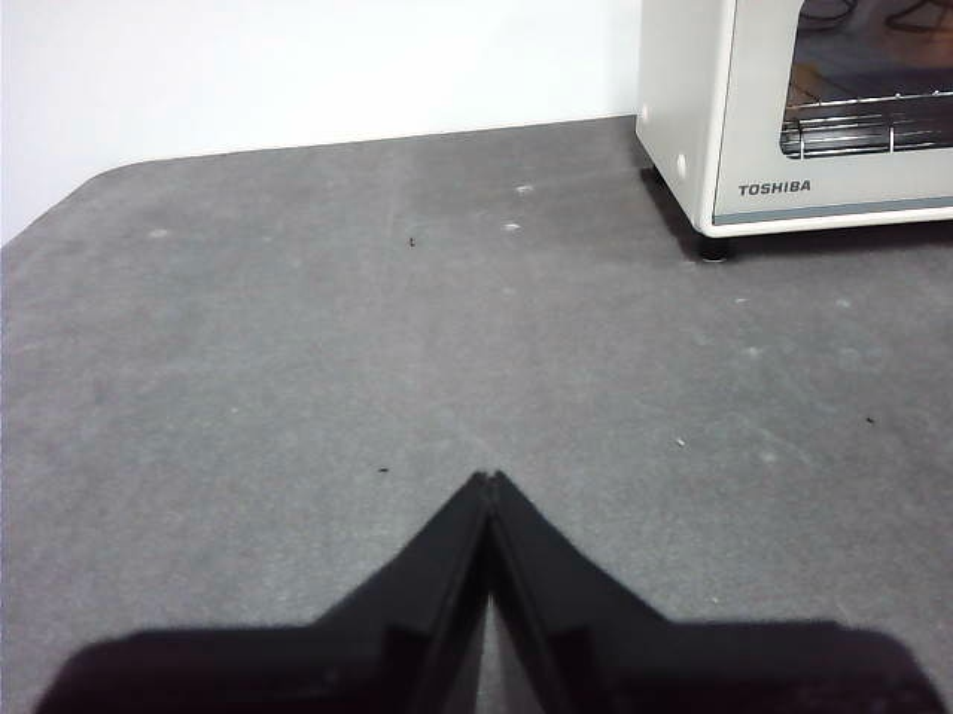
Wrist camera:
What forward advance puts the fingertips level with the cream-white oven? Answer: 289 millimetres
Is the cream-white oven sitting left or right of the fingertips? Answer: right
